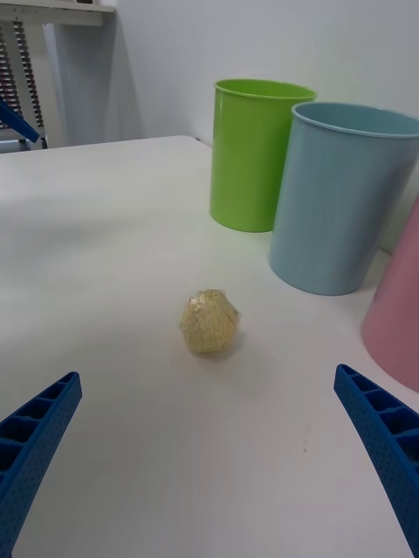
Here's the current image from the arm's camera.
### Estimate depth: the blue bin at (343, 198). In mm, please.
Estimated at 384 mm.

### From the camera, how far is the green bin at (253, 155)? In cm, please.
Looks like 52.7 cm.

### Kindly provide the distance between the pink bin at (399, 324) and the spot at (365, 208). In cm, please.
Around 13.5 cm, point to point.

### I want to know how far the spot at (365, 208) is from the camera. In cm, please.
About 38.9 cm.

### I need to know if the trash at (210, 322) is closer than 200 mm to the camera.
no

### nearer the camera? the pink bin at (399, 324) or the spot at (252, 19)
Looks like the pink bin at (399, 324).

